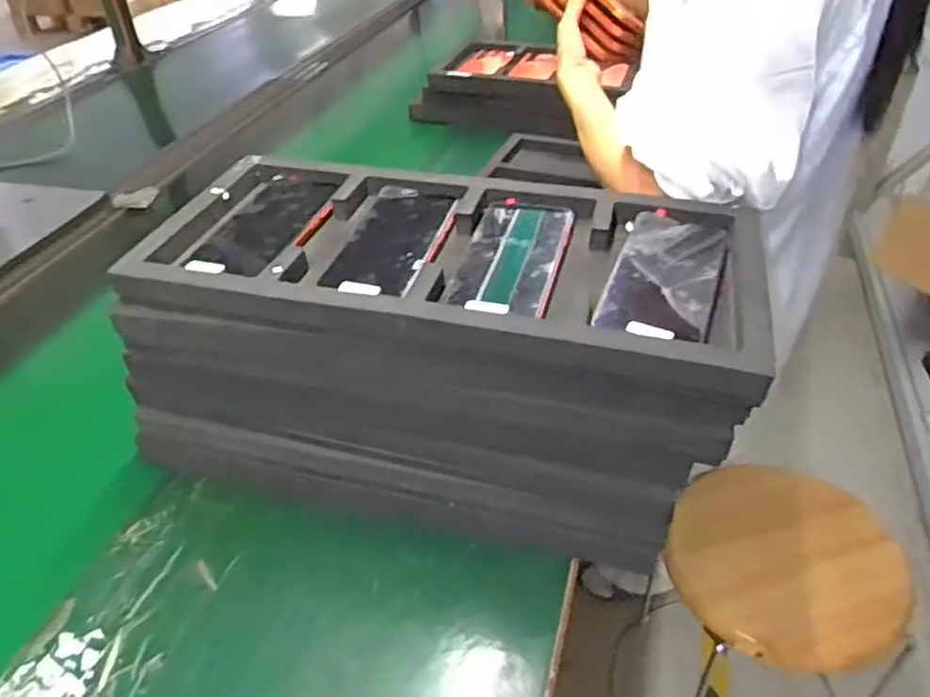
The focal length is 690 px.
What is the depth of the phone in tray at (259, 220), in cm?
59.7
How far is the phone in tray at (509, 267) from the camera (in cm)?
55.6
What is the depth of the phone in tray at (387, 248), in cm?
57.4
